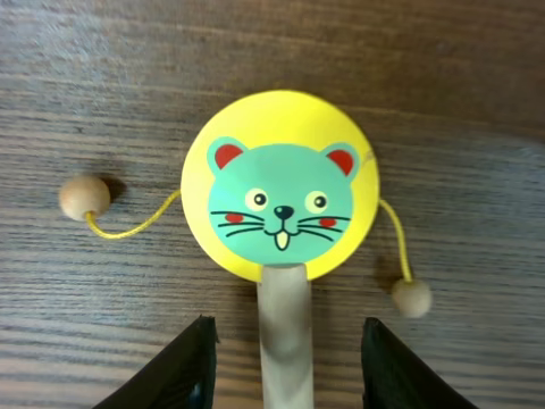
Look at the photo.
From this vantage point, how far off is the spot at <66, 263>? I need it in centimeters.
~10.8 cm
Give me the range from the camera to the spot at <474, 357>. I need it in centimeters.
~12.0 cm
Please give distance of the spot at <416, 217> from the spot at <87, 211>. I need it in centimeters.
~8.9 cm
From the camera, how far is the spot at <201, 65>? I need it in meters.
~0.094 m
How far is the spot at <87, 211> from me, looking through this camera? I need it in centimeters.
~9.5 cm
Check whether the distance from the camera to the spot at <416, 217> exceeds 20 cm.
No
